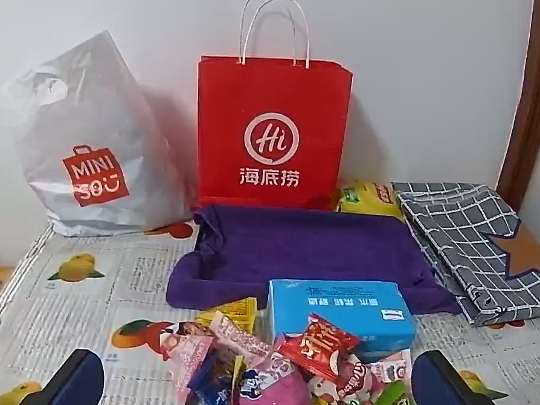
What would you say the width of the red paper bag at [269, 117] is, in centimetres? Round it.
23 cm

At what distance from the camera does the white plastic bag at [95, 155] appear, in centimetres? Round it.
50 cm

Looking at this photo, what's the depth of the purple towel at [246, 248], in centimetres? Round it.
57 cm

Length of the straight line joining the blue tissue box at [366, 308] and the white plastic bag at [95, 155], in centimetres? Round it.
42 cm

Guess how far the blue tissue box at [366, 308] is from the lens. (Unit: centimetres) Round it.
38 cm

